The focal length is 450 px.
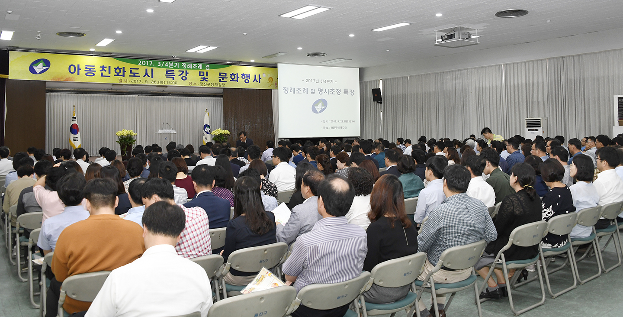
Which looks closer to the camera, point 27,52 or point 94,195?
point 94,195

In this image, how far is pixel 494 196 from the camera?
4.66m

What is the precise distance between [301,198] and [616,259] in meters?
3.83

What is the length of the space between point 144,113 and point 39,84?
309 cm

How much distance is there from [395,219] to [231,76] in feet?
40.4

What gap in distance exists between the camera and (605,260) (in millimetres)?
5199

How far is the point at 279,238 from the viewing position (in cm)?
357

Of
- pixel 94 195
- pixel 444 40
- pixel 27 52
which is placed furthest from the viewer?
pixel 27 52

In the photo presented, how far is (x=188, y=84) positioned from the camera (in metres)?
13.7

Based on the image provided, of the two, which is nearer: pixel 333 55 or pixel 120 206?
pixel 120 206

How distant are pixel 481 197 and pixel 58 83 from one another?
1191 centimetres

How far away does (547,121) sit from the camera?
12.0 metres

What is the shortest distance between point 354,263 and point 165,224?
1.17 metres

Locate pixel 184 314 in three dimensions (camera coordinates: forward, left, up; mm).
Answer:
(1937, 545, -671)

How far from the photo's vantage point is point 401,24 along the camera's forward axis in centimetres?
970

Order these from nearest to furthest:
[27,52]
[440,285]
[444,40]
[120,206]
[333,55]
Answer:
[440,285]
[120,206]
[444,40]
[27,52]
[333,55]

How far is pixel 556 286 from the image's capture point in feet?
14.5

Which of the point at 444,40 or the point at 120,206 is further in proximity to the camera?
the point at 444,40

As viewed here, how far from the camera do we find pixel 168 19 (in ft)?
29.3

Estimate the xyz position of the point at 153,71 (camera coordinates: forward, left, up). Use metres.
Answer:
(13.16, 4.61, 2.55)

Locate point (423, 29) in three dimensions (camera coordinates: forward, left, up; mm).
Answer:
(10156, -2535, 2916)

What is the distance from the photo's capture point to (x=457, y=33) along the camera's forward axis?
952cm

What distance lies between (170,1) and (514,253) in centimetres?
665
